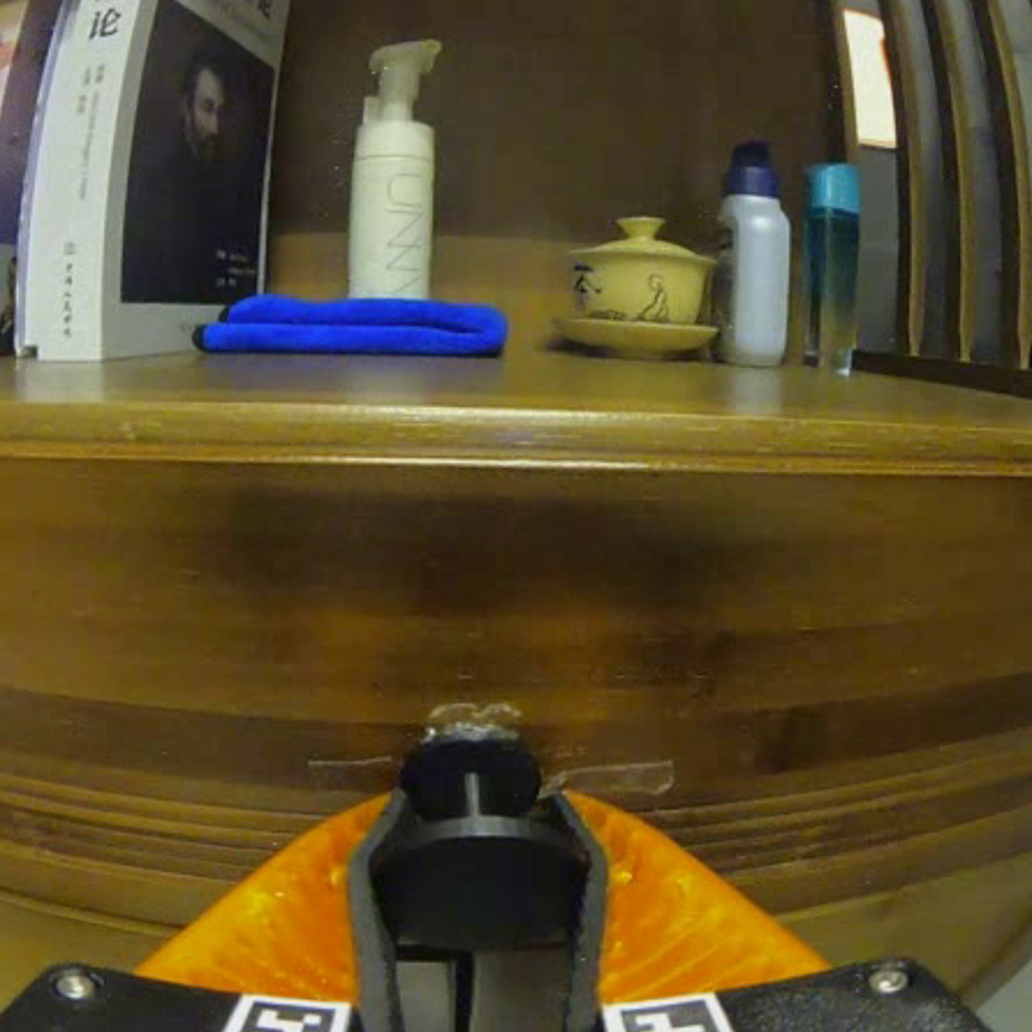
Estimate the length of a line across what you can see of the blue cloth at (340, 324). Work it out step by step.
Physical span ~ 13.5 cm
Edge pixels: (214, 322), (505, 327)
Apparent span = sqrt((505 - 214)**2 + (327 - 322)**2) = 291 px
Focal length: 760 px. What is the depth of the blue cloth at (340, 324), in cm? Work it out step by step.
Depth = focal length * physical span / apparent span = 760 * 13.5 / 291 = 35.3 cm
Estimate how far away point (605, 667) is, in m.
0.143
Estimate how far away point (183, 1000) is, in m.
0.063
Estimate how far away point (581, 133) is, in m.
0.451
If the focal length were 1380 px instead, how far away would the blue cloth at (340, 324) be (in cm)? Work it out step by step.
Depth = focal length * physical span / apparent span = 1380 * 13.5 / 291 = 64.0 cm
